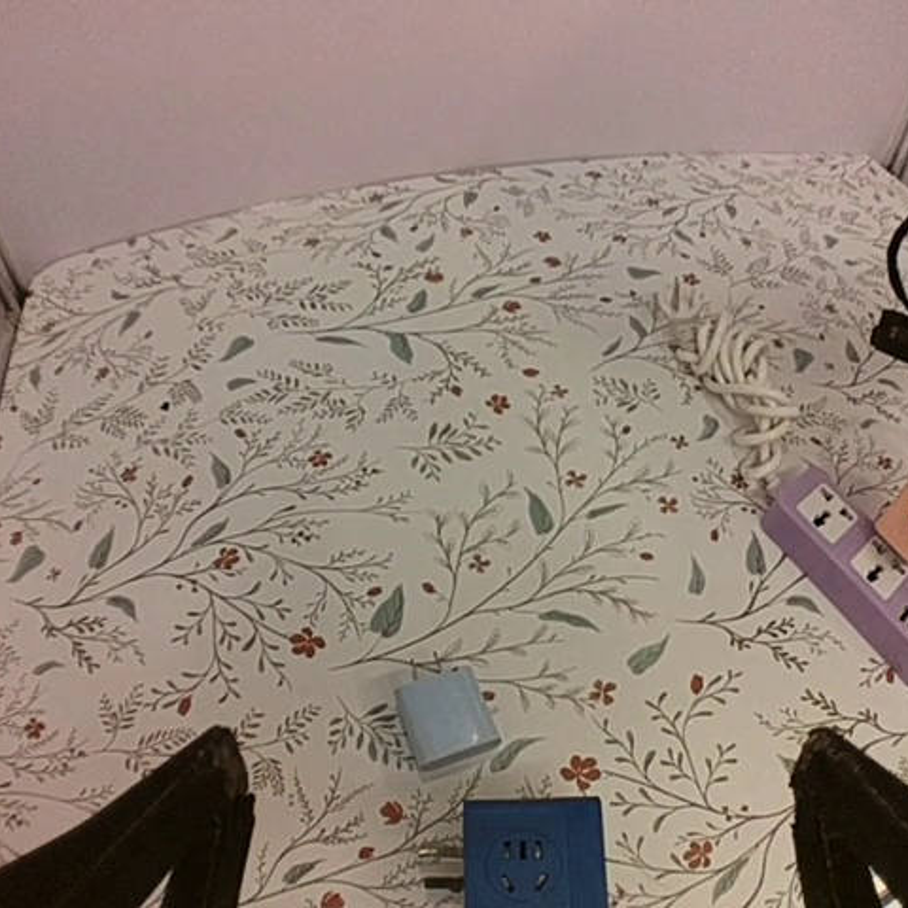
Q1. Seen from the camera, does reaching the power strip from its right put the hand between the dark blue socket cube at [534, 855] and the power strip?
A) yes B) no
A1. B) no

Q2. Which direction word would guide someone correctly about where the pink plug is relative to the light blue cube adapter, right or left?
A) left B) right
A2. B) right

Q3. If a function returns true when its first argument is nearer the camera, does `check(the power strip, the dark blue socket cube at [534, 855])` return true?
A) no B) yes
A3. A) no

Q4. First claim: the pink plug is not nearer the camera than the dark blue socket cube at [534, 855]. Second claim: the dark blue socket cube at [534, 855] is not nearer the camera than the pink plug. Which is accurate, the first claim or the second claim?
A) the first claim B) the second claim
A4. A) the first claim

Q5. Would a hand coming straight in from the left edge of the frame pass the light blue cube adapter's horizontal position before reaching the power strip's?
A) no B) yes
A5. B) yes

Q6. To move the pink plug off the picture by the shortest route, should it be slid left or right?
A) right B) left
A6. A) right

